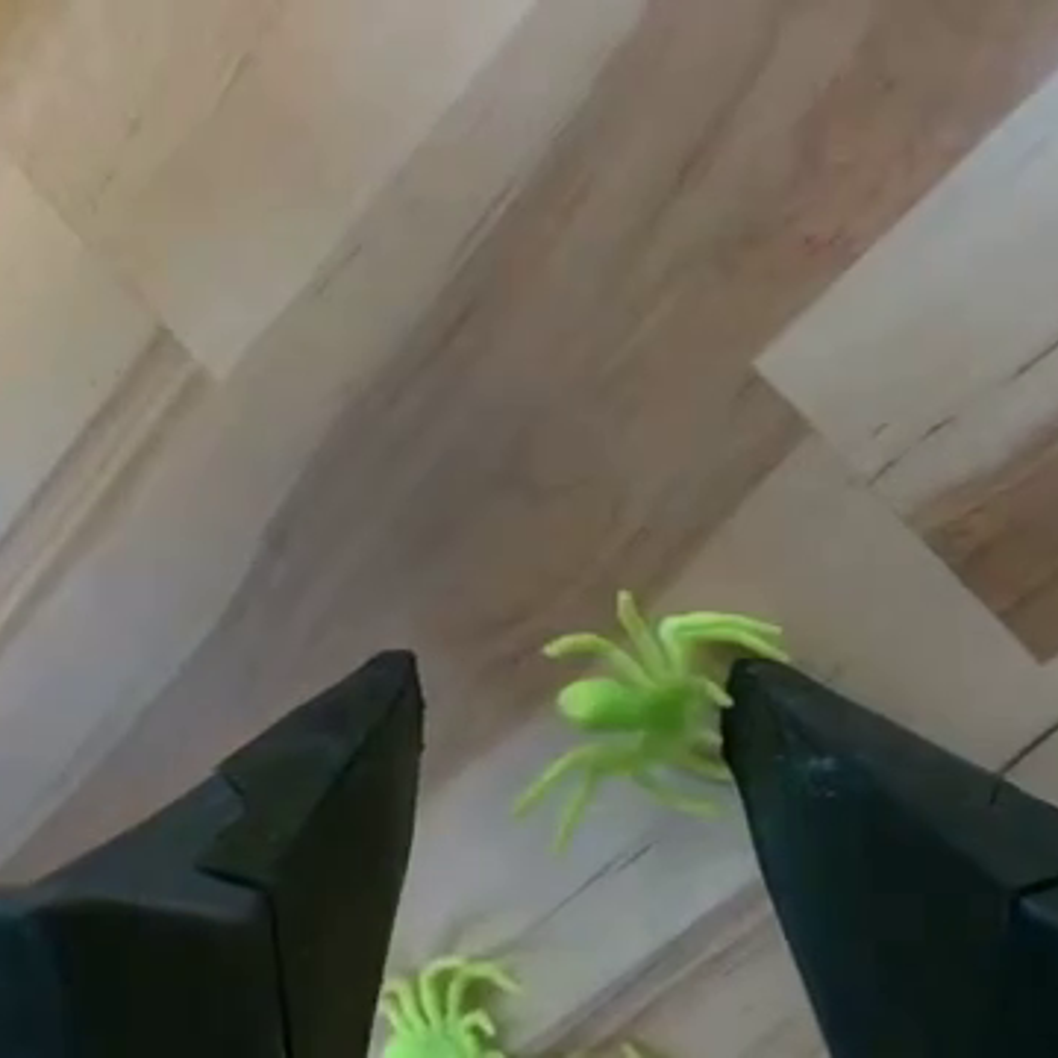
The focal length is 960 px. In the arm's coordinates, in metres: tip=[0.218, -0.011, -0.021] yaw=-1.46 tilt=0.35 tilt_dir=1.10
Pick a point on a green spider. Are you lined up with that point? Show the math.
Green spider: at (648, 706)
Going straight down, the gripper lands at: (597, 703)
Offset right in the picture ≈ 0.007 m
Offset up in the picture ≈ 0.002 m
Picture right, in the arm's axes = (cos(yaw), sin(yaw)) = (cos(-1.46), sin(-1.46)) = (0.111, -0.994)
Picture up, in the arm's axes = (-sin(yaw), cos(yaw)) = (0.994, 0.111)
Move = offset right · picture right + offset up · picture up = 0.007 · (0.111, -0.994) + 0.002 · (0.994, 0.111) = (0.003, -0.007) m
New position = tip + move = (0.218, -0.011) + (0.003, -0.007) = (0.221, -0.018) m
Distance to move = √(0.003² + (-0.007)²) = 0.008 m
Lined up (within 0.02 m)? 0.008 < 0.02, so yes
